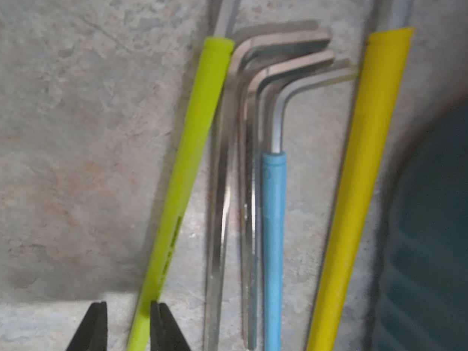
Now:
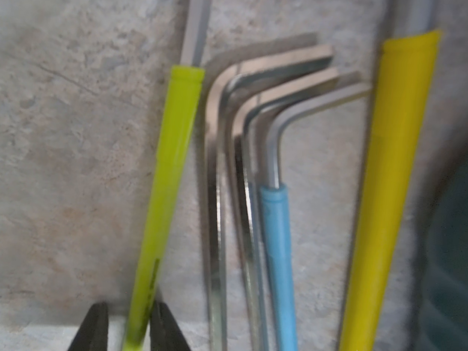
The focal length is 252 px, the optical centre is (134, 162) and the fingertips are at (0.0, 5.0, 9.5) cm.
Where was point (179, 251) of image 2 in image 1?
[187, 212]
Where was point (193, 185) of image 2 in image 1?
[206, 148]
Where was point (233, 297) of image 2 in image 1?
[229, 259]
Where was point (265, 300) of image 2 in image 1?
[257, 263]
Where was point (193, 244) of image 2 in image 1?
[200, 205]
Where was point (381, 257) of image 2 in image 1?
[353, 229]
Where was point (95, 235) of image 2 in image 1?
[113, 190]
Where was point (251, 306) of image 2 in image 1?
[245, 267]
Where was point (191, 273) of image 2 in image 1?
[195, 233]
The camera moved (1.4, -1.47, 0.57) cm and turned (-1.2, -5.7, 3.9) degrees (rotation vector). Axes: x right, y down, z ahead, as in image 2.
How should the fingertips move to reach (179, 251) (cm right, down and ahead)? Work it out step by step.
Same point in image 1: (187, 212)
Lens distortion: small
With the camera's turn undone = (187, 212) rotated by (1.2, 5.7, -3.9) degrees = (217, 203)
Parallax in y = 203 − 251 = -48 px
Pixels from centre = 203 − 162 = 41 px
Depth = (focal length × move down − pixels from centre × move ahead) / parallax = (252 × (-1.47) − 41 × 0.57) / (-48) = (-370.44 − 23.37) / (-48) = -393.81 / (-48) = 8.2 cm
Right of the camera ≈ 1.5 cm
Down from the camera ≈ 2.7 cm
From the fingertips = (right, down, depth) − fingertips = (1.5, 2.7, 8.2) − (0.0, 5.0, 9.5) = (1.5, -2.3, -1.3) cm
If I closed now, would that point be between the fingertips? no
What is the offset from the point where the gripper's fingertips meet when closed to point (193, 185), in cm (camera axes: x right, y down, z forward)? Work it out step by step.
Same point in image 1: (206, 148)
Lens distortion: small
With the camera's turn undone = (206, 148) rotated by (1.2, 5.7, -3.9) degrees = (233, 136)
Parallax in y = 136 − 185 = -49 px
Pixels from centre = 136 − 162 = -26 px
Depth = (focal length × move down − pixels from centre × move ahead) / parallax = (252 × (-1.47) − (-26) × 0.57) / (-49) = (-370.44 − (-14.82)) / (-49) = -355.62 / (-49) = 7.3 cm
Right of the camera = (x − centre x) × depth / focal length = (193 − 134) × 7.3 / 252 = 1.7 cm
Down from the camera = (y − centre y) × depth / focal length = (185 − 162) × 7.3 / 252 = 0.7 cm
From the fingertips = (right, down, depth) − fingertips = (1.7, 0.7, 7.3) − (0.0, 5.0, 9.5) = (1.7, -4.3, -2.2) cm
If I closed now, would that point be between the fingertips? no
